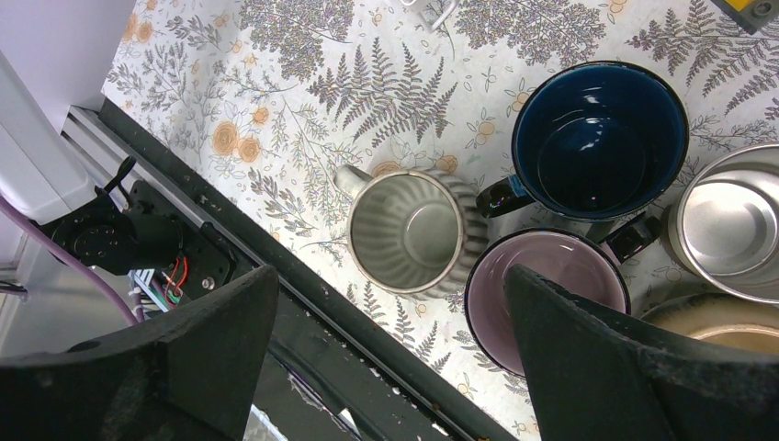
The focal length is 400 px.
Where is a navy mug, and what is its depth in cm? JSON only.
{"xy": [602, 128], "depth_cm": 28.5}
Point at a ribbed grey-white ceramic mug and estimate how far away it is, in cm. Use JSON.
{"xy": [417, 225], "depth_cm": 34.8}
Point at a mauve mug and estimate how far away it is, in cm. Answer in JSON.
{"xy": [574, 262], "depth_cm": 22.9}
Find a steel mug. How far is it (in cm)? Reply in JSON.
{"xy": [723, 238], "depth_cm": 26.1}
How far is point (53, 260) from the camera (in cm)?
59.5
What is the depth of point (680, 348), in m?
0.070
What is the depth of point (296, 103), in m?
0.414
